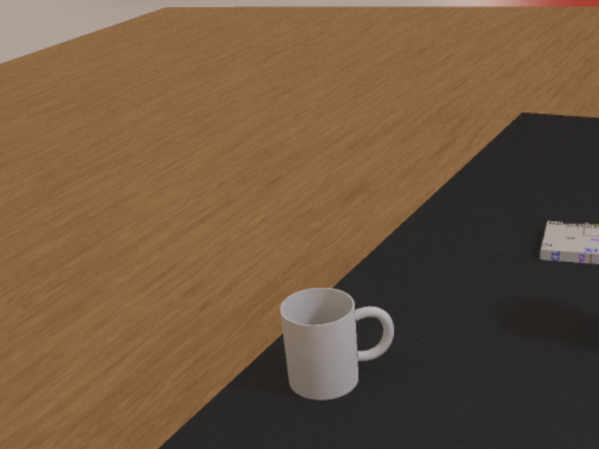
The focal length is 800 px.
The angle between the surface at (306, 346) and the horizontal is 89°.
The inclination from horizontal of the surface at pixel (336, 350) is 89°.
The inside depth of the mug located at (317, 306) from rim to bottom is 8 cm.
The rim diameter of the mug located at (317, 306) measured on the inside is 7 cm.
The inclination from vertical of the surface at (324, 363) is 1°.
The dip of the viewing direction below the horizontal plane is 25°.
